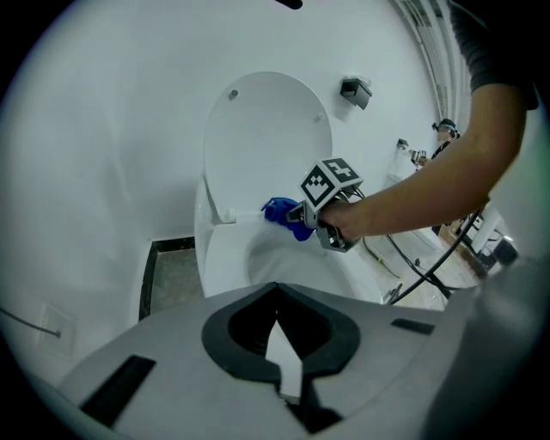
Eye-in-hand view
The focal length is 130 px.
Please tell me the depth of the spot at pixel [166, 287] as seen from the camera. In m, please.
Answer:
Roughly 0.480 m
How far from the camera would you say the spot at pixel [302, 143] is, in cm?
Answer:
Roughly 34.1 cm
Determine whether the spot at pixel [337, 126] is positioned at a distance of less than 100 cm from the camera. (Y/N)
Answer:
Y
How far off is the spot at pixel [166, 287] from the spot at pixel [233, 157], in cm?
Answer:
Roughly 67.6 cm
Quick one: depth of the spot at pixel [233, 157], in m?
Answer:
Roughly 0.285 m
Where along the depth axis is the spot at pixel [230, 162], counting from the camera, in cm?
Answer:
Roughly 28.6 cm
